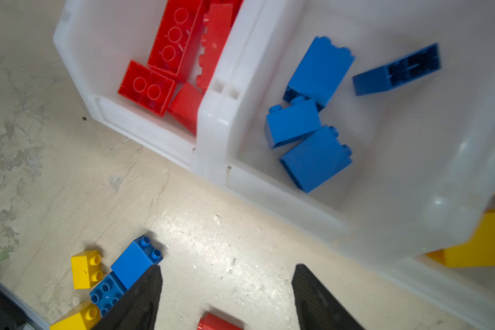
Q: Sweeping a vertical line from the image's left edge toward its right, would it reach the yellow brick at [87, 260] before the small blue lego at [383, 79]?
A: Yes
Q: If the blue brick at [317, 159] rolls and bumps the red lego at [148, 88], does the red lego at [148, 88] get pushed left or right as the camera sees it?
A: Left
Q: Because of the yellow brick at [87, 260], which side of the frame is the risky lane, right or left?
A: Left
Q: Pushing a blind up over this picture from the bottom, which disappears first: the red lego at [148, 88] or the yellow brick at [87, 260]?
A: The yellow brick
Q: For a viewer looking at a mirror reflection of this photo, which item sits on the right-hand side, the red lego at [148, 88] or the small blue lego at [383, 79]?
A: The red lego
